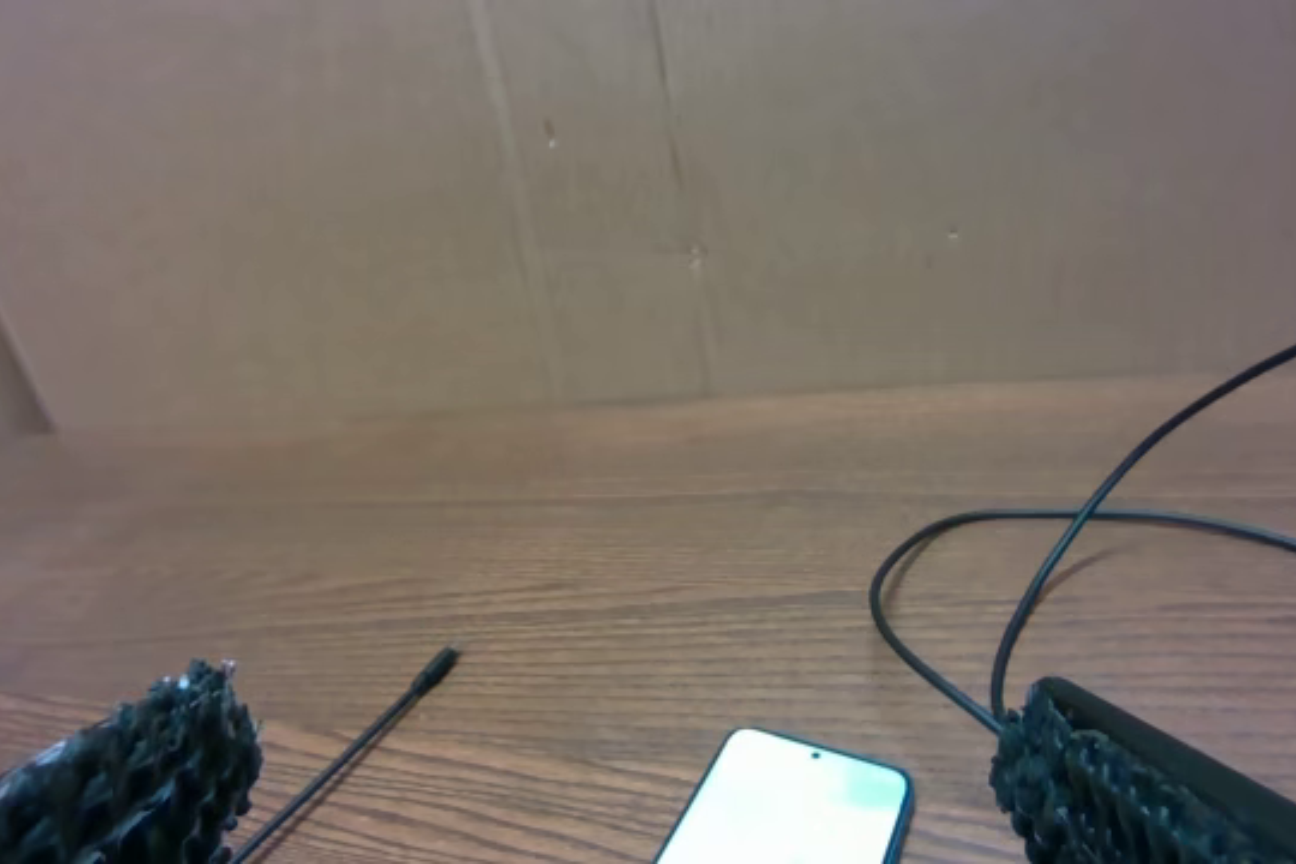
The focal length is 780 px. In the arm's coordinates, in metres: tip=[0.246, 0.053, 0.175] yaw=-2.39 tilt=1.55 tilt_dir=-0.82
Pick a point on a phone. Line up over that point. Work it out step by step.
Phone: at (798, 802)
Going straight down, the gripper lands: below the image
Gap right in the image ~ 0.025 m
Gap up in the image ~ 0.123 m
Image right, in the arm's axes = (cos(yaw), sin(yaw)) = (cos(-2.39), sin(-2.39)) = (-0.731, -0.683)
Image up, in the arm's axes = (-sin(yaw), cos(yaw)) = (0.683, -0.731)
Move = gap right * image right + gap up * image up = 0.025 * (-0.731, -0.683) + 0.123 * (0.683, -0.731) = (0.066, -0.107) m
Target = tip + move = (0.246, 0.053) + (0.066, -0.107) = (0.312, -0.054) m
Length of the move = sqrt(0.066**2 + (-0.107)**2) = 0.126 m
Lined up before moving (within 0.02 m)? 0.126 >= 0.02, so no
